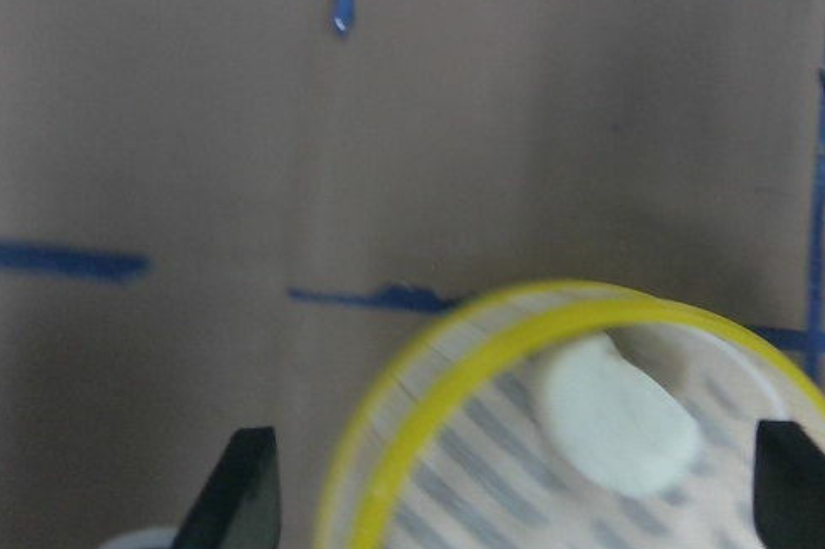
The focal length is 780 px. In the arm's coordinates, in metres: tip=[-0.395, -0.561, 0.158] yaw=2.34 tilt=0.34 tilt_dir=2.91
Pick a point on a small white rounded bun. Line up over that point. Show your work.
Small white rounded bun: at (604, 415)
Going straight down, the gripper lands at: (369, 338)
Gap right in the image ≈ 0.064 m
Gap up in the image ≈ -0.019 m
Image right, in the arm's axes = (cos(yaw), sin(yaw)) = (cos(2.34), sin(2.34)) = (-0.696, 0.718)
Image up, in the arm's axes = (-sin(yaw), cos(yaw)) = (-0.718, -0.696)
Move = gap right · image right + gap up · image up = 0.064 · (-0.696, 0.718) + (-0.019) · (-0.718, -0.696) = (-0.031, 0.059) m
Goal = tip + move = (-0.395, -0.561) + (-0.031, 0.059) = (-0.426, -0.502) m
Length of the move = √((-0.031)² + 0.059²) = 0.067 m
Lined up already (within 0.02 m)? 0.067 ≥ 0.02, so no
